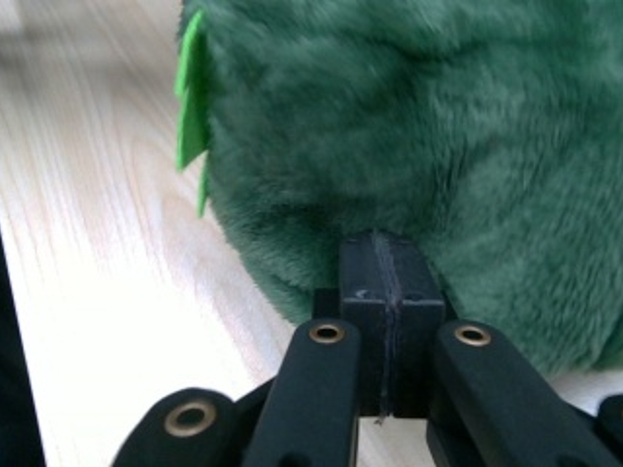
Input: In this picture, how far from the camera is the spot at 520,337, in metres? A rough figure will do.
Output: 0.09 m
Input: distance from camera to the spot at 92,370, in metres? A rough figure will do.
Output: 0.15 m
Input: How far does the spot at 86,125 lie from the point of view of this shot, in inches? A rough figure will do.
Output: 8 in
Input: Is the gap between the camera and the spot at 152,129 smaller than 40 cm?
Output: Yep
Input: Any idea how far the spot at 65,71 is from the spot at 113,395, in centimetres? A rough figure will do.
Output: 19 cm
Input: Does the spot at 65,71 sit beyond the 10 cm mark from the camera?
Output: Yep
